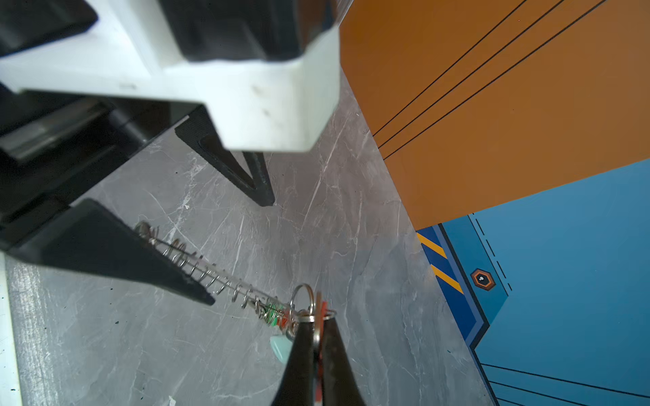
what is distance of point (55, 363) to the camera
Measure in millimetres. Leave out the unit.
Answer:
262
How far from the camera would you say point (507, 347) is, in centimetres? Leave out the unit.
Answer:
49.4
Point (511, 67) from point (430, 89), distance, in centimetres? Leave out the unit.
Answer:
14.3
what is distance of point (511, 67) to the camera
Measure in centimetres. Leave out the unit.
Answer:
39.7
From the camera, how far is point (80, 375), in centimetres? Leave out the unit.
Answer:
26.8
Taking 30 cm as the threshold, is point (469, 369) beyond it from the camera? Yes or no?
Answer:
Yes
